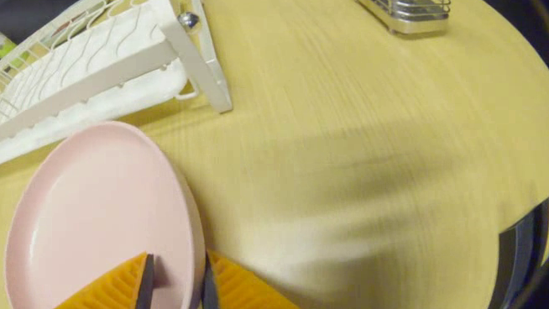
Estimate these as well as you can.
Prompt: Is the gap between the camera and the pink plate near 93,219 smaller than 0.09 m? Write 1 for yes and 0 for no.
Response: 0

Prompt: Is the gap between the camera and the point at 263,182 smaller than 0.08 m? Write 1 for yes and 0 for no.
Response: 0

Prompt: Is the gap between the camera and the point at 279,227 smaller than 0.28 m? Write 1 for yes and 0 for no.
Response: 1

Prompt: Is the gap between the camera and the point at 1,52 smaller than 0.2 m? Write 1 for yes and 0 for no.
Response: 0

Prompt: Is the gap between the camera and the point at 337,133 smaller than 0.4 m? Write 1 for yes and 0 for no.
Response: 1

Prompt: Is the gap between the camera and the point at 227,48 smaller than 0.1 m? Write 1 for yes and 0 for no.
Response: 0

